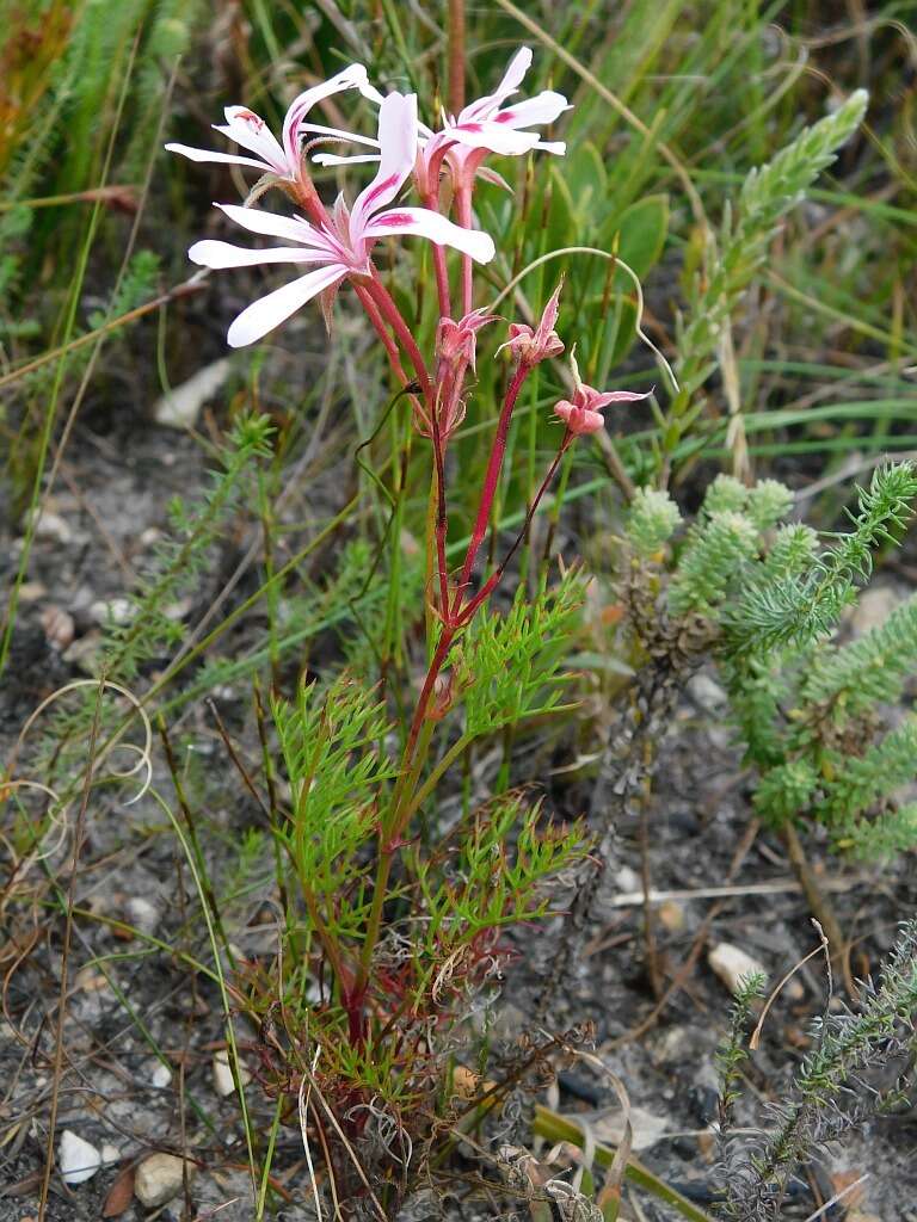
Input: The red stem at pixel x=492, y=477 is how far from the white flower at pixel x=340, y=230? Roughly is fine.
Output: 7 cm
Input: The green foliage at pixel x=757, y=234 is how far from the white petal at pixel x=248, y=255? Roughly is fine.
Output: 23 cm
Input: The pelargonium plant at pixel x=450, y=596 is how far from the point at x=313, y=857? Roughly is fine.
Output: 8 cm
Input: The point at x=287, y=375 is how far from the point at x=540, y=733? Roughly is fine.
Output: 24 cm
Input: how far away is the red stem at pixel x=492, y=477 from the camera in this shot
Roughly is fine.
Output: 44 cm
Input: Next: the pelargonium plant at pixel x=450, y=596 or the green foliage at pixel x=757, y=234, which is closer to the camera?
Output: the pelargonium plant
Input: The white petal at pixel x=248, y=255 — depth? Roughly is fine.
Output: 42 cm
